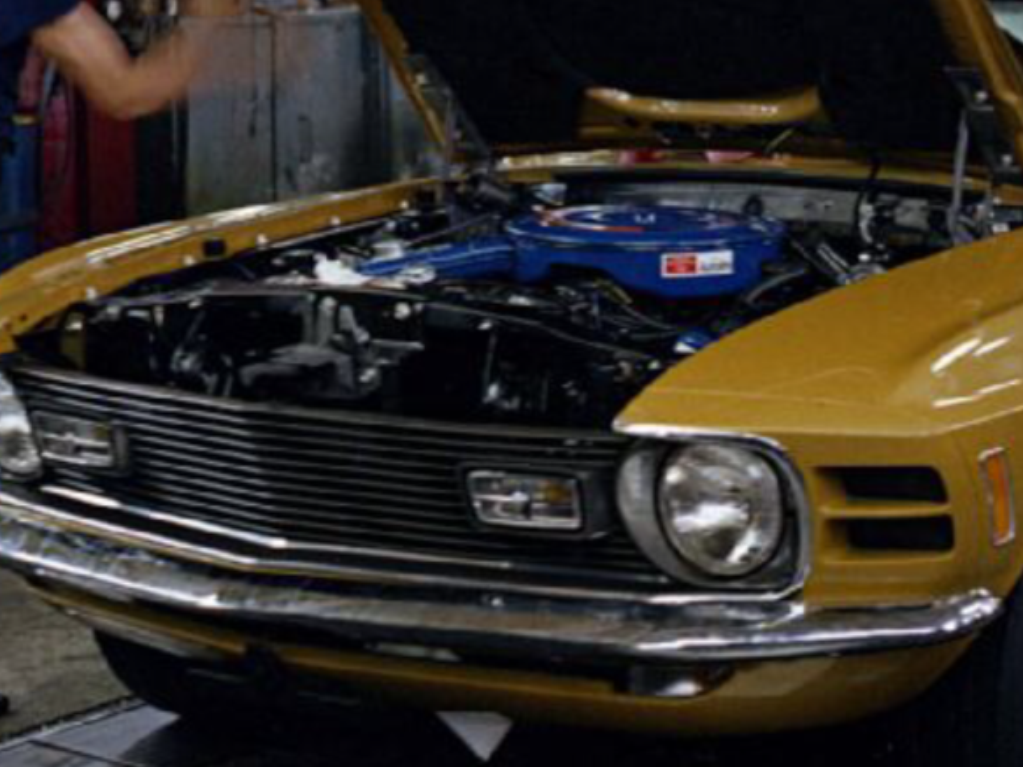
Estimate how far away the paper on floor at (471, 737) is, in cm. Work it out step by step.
Edges: (443, 727), (513, 727)
Actual size ≈ 10.8 cm
Size in the image = 513 − 443 = 70 px
Focal length ≈ 2380 px
Depth = focal length × actual size / size in the image = 2380 × 10.8 / 70 = 367.2 cm
